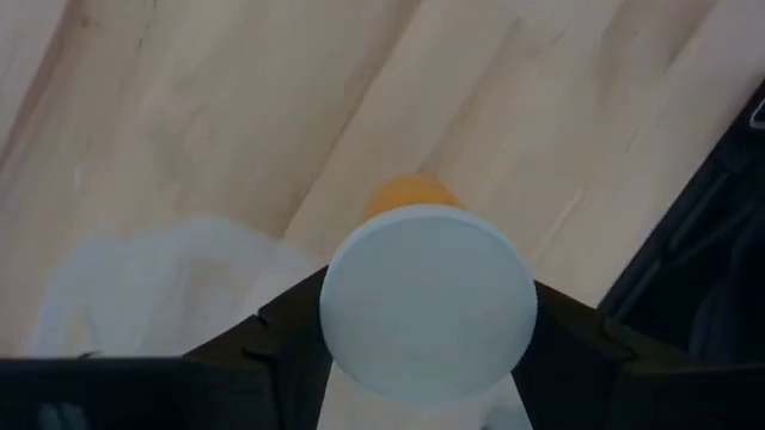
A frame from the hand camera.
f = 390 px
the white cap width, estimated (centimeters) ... 4.5
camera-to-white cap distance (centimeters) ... 7.8
